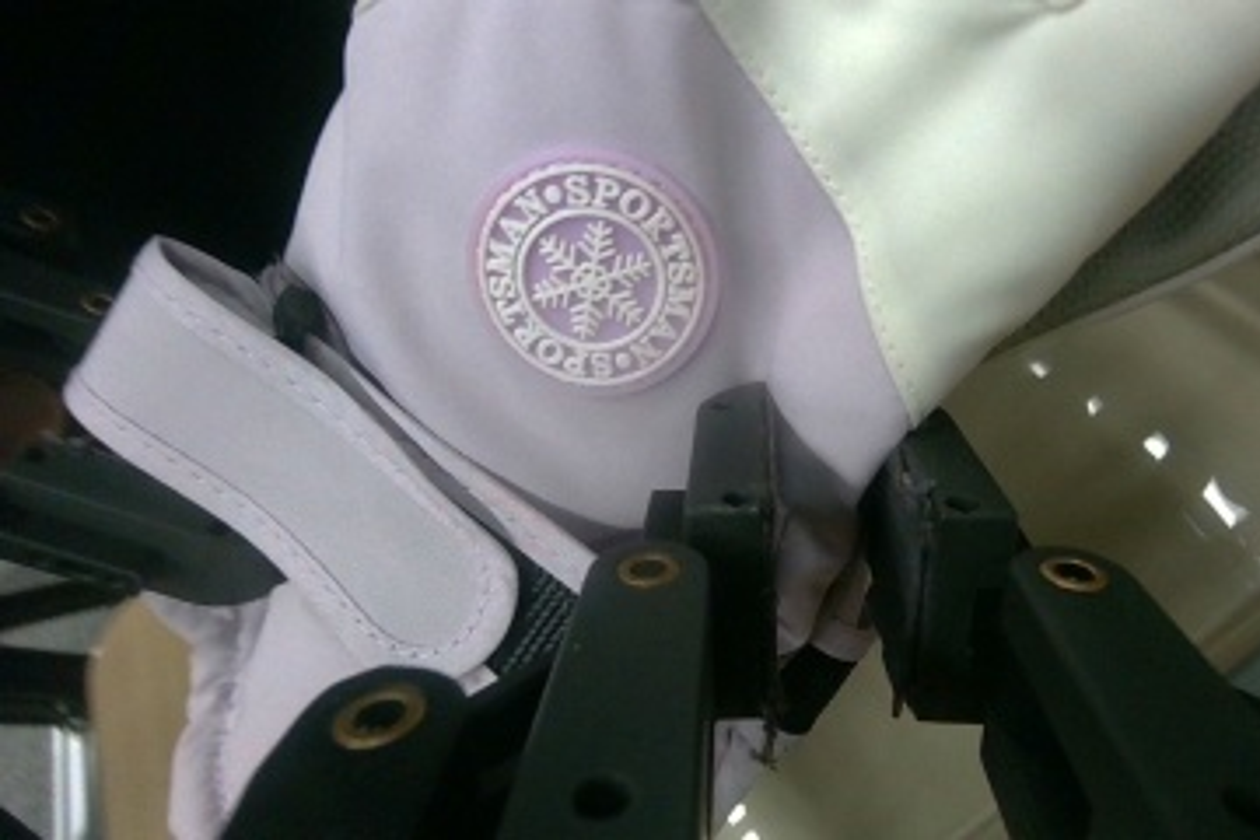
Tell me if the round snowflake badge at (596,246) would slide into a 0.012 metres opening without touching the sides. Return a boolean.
False

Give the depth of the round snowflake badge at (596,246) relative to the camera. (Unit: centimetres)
9.0

